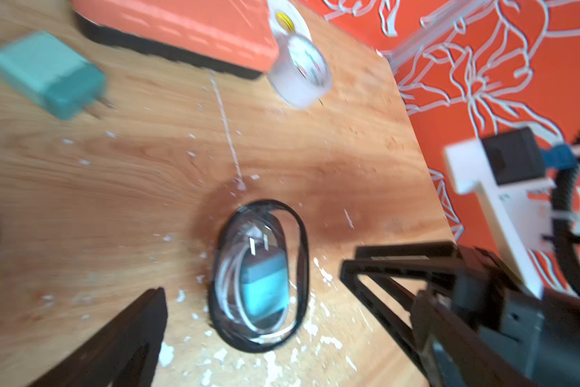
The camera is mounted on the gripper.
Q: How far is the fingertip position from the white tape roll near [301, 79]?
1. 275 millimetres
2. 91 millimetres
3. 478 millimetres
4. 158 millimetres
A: 1
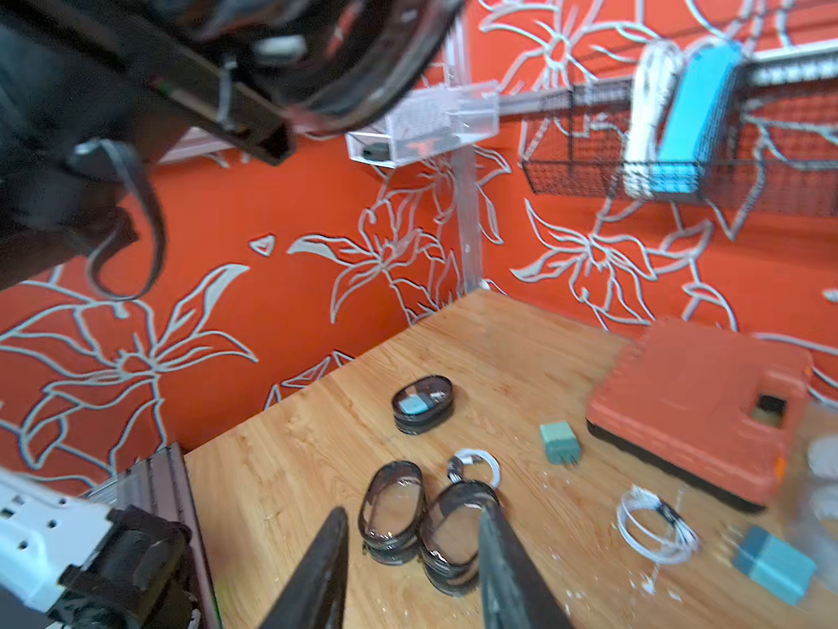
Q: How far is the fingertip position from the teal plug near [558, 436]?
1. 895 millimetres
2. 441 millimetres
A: 2
